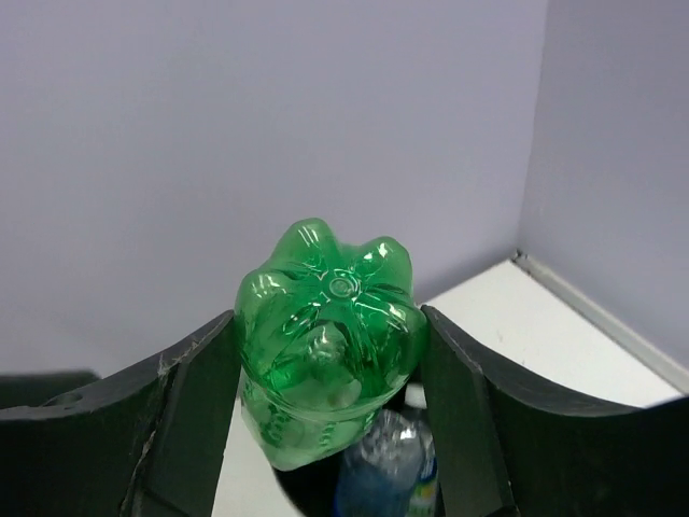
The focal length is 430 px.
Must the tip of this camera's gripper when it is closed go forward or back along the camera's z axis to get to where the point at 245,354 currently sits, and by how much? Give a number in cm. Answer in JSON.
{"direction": "back", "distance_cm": 1.9}

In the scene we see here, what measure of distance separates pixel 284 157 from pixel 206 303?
0.728 feet

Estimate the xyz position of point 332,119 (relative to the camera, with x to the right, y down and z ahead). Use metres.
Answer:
(-0.017, -0.169, 0.503)

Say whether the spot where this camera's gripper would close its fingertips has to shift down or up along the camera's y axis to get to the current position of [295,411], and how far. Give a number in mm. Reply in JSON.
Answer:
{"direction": "down", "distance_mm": 28}

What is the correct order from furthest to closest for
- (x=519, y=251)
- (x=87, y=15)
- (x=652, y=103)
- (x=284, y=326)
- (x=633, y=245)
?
(x=519, y=251) → (x=633, y=245) → (x=652, y=103) → (x=87, y=15) → (x=284, y=326)

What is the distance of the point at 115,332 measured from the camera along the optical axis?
0.534m

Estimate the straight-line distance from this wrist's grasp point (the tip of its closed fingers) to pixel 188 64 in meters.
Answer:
0.359

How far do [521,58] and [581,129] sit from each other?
0.430ft

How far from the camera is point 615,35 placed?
49.6 centimetres

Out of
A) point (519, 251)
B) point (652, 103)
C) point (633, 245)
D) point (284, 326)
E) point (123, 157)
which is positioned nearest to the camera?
point (284, 326)

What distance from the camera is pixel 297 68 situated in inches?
17.80

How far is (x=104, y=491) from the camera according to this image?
0.065m

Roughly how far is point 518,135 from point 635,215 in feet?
0.664

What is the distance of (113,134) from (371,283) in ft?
1.264

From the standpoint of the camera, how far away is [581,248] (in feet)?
2.250

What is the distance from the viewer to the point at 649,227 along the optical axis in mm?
558

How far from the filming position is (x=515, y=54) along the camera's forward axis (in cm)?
56.8

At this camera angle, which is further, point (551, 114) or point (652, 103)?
point (551, 114)

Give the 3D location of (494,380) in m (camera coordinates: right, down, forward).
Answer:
(0.029, 0.023, 0.082)

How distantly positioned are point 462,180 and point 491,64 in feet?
0.550

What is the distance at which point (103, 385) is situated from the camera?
3.35 inches

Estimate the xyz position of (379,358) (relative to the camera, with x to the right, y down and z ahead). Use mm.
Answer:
(10, 28, 124)

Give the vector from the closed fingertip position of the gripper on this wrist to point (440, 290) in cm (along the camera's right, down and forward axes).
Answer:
(17.9, 3.4, 63.9)

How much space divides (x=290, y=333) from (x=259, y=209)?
0.424 meters

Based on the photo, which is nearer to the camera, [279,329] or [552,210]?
[279,329]

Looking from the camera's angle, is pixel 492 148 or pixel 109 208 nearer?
pixel 109 208

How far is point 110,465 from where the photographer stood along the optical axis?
0.210 feet
